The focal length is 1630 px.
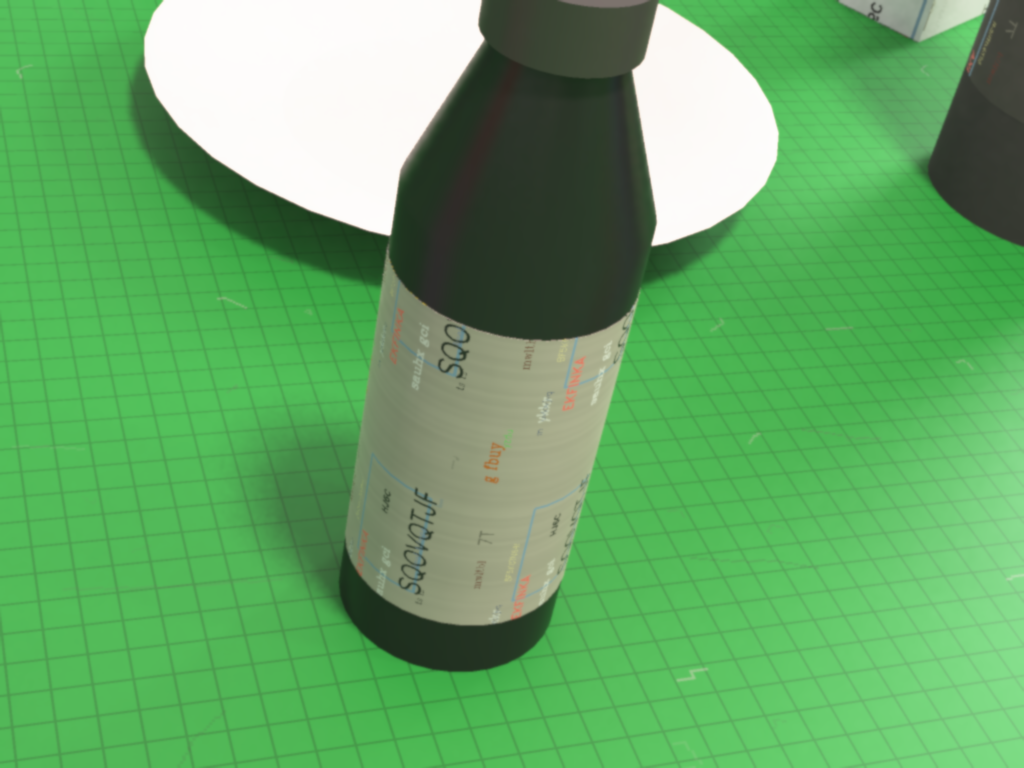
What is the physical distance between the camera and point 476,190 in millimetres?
283

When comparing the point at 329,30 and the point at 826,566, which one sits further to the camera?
the point at 329,30

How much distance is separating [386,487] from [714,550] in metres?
0.102

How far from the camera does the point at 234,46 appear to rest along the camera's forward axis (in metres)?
0.525

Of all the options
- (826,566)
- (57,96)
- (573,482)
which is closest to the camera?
(573,482)

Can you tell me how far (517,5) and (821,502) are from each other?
0.191 m

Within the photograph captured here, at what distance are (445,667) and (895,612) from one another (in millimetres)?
113

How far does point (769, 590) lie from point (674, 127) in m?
0.202

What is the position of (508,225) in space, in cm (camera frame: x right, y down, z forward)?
(-0.1, -2.8, 28.3)

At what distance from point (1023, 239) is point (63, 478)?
12.66 inches

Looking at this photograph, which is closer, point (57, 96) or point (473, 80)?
point (473, 80)

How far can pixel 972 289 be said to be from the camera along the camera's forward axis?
0.509 metres

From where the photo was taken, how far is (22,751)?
316mm

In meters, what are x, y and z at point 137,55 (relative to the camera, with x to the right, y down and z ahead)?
(-0.123, -0.108, 0.534)

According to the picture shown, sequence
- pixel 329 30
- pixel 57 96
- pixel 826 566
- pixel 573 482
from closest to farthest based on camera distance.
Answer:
pixel 573 482 < pixel 826 566 < pixel 57 96 < pixel 329 30

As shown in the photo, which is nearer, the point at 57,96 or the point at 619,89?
the point at 619,89

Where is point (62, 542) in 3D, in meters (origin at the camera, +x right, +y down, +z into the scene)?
(-0.100, 0.035, 0.360)

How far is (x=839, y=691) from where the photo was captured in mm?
365

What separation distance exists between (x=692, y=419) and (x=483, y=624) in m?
0.114

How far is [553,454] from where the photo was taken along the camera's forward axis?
0.316 metres

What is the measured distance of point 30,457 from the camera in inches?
14.93

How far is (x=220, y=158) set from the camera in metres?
0.453

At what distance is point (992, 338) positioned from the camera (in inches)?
19.25
